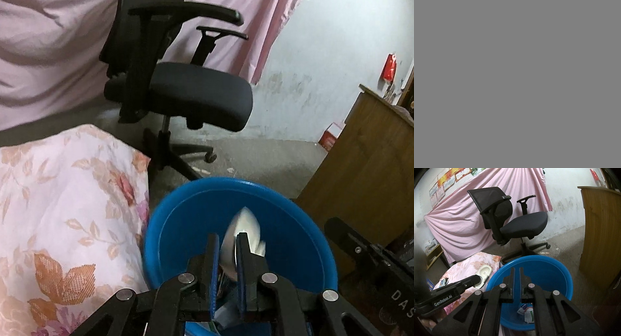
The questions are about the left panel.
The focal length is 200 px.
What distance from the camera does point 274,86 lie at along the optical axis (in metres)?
1.224

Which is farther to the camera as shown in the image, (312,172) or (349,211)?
(312,172)

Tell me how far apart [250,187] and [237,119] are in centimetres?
19.1

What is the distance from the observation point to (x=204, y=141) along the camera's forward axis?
1.263 meters

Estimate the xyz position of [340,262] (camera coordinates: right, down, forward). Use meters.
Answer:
(0.495, 0.345, 0.567)

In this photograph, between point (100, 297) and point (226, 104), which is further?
point (226, 104)

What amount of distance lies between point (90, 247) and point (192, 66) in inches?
29.95

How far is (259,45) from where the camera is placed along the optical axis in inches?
33.31

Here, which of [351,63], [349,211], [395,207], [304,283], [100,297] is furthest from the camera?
[351,63]

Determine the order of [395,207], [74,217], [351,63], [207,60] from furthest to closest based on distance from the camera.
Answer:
1. [351,63]
2. [207,60]
3. [395,207]
4. [74,217]

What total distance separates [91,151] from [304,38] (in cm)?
140.8

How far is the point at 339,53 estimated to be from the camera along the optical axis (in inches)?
46.50

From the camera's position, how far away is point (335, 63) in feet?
4.096

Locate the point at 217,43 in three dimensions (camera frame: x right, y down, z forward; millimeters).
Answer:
(38, -626, 856)

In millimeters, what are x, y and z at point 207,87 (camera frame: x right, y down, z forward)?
(-2, -225, 524)

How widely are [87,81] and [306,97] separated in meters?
1.479

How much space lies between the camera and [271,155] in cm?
138.4

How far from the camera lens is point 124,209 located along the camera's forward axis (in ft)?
0.652

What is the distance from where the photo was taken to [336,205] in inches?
22.89

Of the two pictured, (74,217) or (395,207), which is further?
(395,207)

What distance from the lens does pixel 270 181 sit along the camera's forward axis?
1.159 m

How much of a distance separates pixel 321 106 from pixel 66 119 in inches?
73.83

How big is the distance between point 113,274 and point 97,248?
2.4 centimetres
